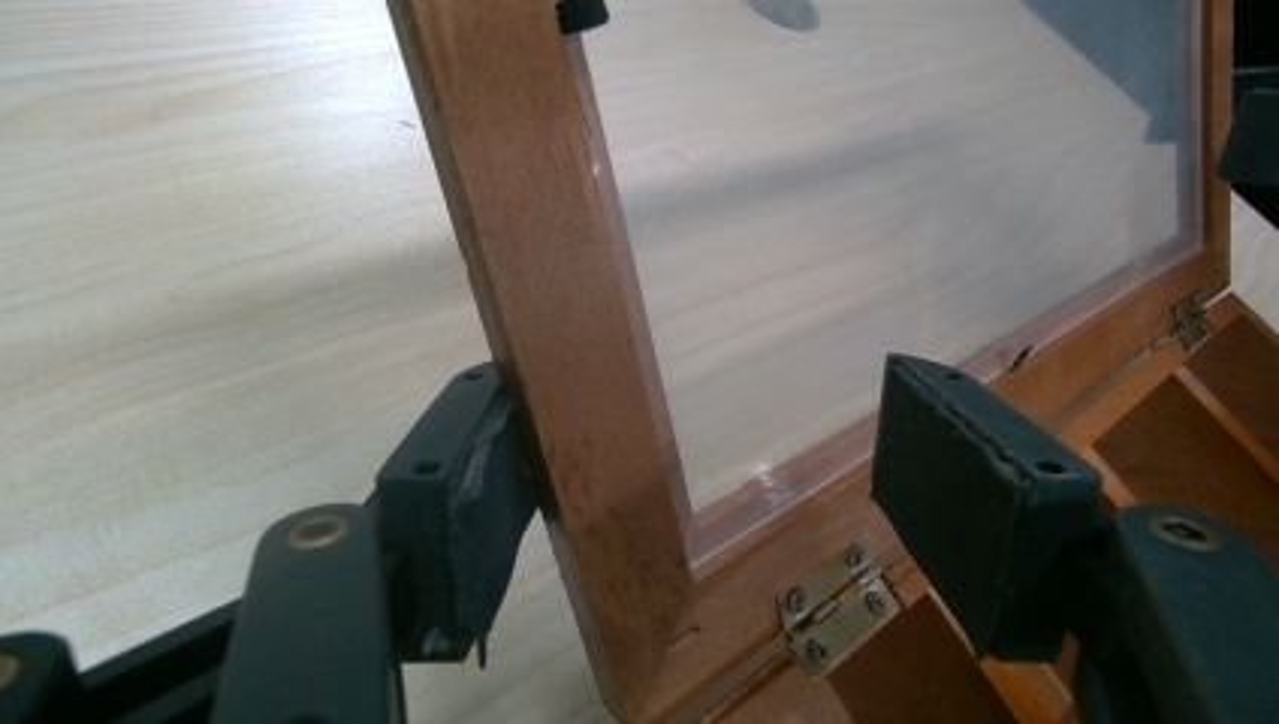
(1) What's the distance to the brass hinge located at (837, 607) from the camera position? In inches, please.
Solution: around 4.1in
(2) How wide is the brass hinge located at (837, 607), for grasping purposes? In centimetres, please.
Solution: around 1.4cm
